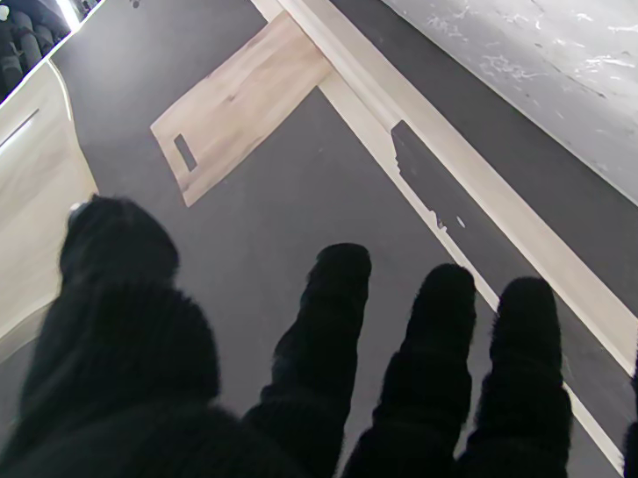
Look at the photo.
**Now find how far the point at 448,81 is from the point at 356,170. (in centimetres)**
16.6 cm

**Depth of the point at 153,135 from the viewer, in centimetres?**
80.3 cm

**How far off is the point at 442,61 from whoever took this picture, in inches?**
19.6 in

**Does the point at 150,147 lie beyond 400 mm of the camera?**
yes

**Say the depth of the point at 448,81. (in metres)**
0.497 m

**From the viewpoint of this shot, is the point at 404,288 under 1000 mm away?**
yes

